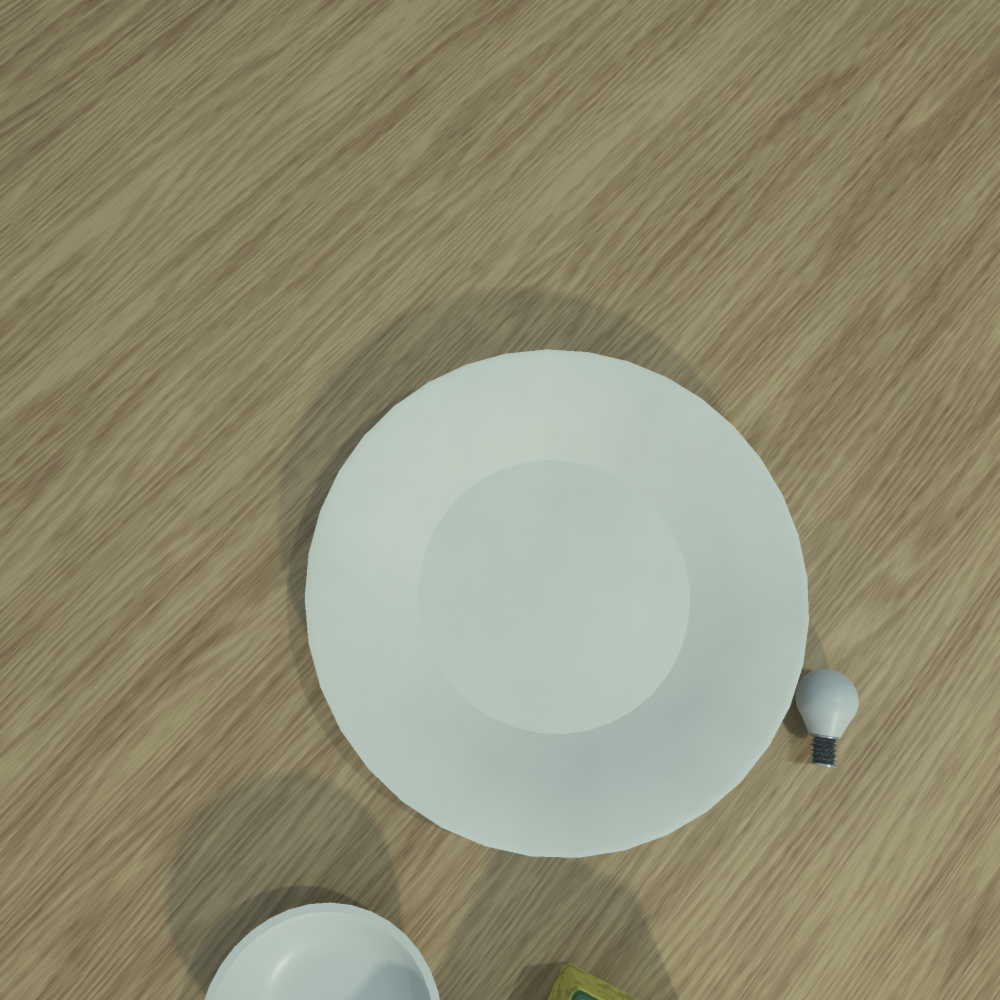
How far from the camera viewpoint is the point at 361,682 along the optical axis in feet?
1.06

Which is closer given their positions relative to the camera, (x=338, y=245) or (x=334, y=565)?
(x=334, y=565)

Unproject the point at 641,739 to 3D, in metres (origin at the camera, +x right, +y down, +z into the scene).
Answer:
(0.057, 0.097, 0.334)

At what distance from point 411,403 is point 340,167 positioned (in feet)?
0.43

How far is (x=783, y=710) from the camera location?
32.6cm

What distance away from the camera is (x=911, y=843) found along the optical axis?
34.0cm

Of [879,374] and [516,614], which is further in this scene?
[879,374]

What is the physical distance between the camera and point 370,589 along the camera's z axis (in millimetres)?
336

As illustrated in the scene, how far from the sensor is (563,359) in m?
0.35

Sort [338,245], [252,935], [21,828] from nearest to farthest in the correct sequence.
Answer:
[252,935] < [21,828] < [338,245]

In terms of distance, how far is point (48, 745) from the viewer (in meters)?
0.33

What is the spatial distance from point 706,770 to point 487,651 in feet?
0.32

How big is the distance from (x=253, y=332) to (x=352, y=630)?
0.14m

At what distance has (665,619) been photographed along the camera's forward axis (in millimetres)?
349

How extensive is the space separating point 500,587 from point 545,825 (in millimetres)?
95

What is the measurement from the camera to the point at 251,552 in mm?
348

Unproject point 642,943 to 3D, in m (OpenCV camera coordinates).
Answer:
(0.056, 0.175, 0.326)
